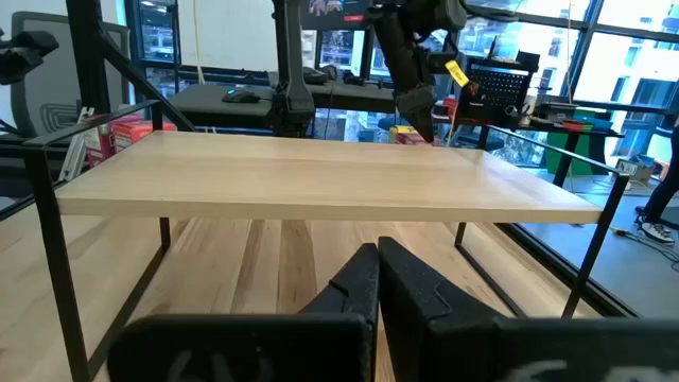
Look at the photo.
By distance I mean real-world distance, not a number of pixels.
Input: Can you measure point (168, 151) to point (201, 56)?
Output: 304 cm.
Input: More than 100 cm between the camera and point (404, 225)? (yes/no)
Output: No.
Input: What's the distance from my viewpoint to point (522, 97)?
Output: 237 cm.
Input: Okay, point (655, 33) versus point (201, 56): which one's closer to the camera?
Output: Point (201, 56).
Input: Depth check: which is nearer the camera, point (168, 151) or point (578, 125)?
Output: Point (168, 151).
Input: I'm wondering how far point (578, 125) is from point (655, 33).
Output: 203 cm.
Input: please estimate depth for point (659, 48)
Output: 361 cm.
